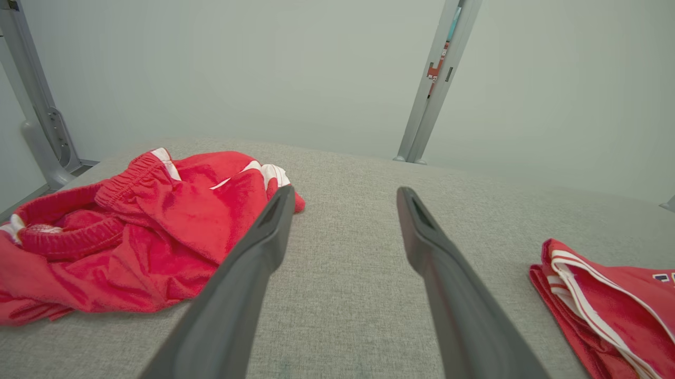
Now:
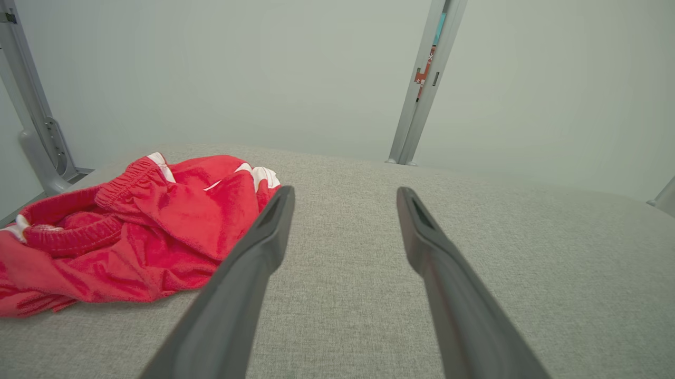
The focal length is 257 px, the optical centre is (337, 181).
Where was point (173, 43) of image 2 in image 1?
[178, 33]
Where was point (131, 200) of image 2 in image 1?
[133, 199]
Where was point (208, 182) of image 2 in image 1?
[215, 180]
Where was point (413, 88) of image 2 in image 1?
[425, 83]
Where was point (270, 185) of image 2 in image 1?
[279, 184]
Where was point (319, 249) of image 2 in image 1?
[333, 254]
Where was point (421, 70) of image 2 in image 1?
[434, 65]
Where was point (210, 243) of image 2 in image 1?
[218, 249]
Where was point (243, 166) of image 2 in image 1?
[253, 164]
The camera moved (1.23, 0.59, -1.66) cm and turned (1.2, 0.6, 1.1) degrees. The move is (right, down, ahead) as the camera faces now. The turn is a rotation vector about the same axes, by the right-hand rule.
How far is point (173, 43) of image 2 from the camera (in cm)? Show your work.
In image 1: (178, 33)
Lens distortion: small
Corrected for the turn = (178, 33) rotated by (-1.2, -0.6, -1.1) degrees = (173, 42)
Shift in y = 42 - 43 = -1 px, too small to triangulate
Depth by eye ≈ 60.4 cm
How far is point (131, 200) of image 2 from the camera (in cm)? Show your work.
In image 1: (133, 199)
Lens distortion: small
Corrected for the turn = (133, 199) rotated by (-1.2, -0.6, -1.1) degrees = (129, 209)
Shift in y = 209 - 200 = 9 px, too small to triangulate
Depth by eye ≈ 21.5 cm
